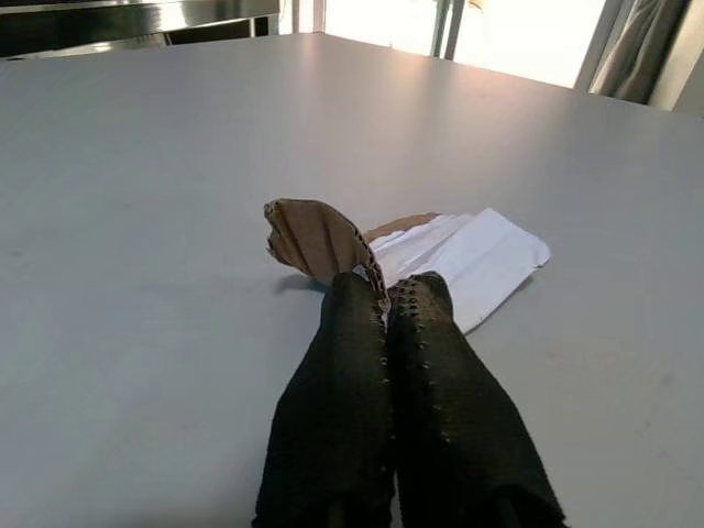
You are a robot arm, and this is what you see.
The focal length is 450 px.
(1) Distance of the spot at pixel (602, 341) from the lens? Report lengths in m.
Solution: 0.144 metres or so.
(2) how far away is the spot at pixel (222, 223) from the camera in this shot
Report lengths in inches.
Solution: Maybe 7.2 inches.
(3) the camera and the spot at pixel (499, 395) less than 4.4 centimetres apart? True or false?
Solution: False
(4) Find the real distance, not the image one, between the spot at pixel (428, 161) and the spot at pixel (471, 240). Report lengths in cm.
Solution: 11.7 centimetres
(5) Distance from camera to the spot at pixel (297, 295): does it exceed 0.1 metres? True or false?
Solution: True
